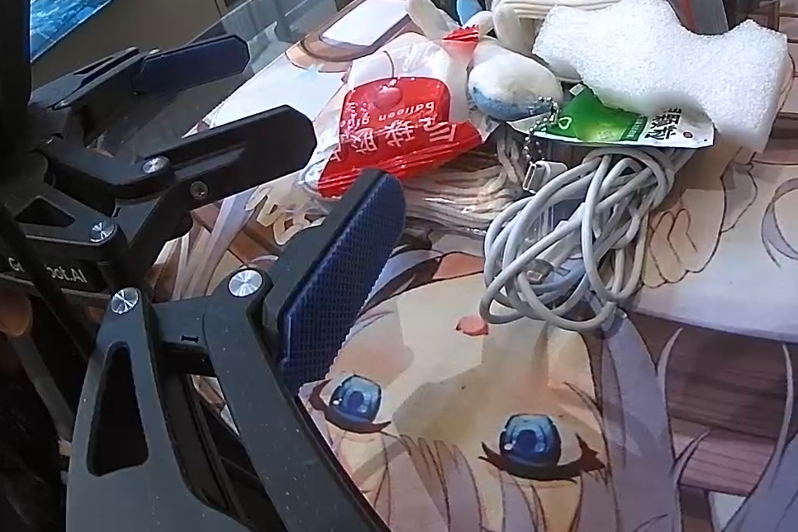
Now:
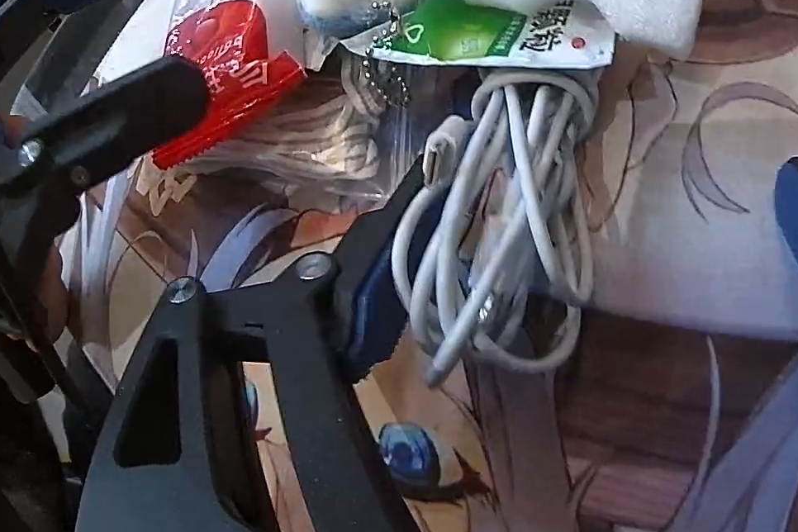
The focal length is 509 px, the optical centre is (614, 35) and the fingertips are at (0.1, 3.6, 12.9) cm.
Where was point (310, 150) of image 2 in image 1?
[466, 202]
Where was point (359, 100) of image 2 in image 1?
[512, 171]
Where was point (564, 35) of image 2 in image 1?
[677, 129]
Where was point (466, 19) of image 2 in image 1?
[602, 118]
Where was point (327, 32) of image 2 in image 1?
[495, 114]
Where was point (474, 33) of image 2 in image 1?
[608, 128]
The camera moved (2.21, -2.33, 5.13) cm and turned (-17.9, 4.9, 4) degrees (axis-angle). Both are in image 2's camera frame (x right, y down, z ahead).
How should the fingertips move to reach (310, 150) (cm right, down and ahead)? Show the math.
In image 1: (466, 202)
Lens distortion: too large to triangulate
Depth by eye ≈ 12.1 cm
Right of the camera ≈ -8.5 cm
Down from the camera ≈ 3.2 cm
Offset = (right, down, depth) - fingertips = (-8.5, 3.2, 12.1) - (0.1, 3.6, 12.9) = (-8.6, -0.4, -0.8) cm
Between the fingers? no
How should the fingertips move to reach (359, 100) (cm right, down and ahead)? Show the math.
In image 1: (512, 171)
Lens distortion: too large to triangulate
Depth by eye ≈ 13.2 cm
Right of the camera ≈ -7.3 cm
Down from the camera ≈ 1.9 cm
Offset = (right, down, depth) - fingertips = (-7.3, 1.9, 13.2) - (0.1, 3.6, 12.9) = (-7.4, -1.7, 0.3) cm
Between the fingers? no
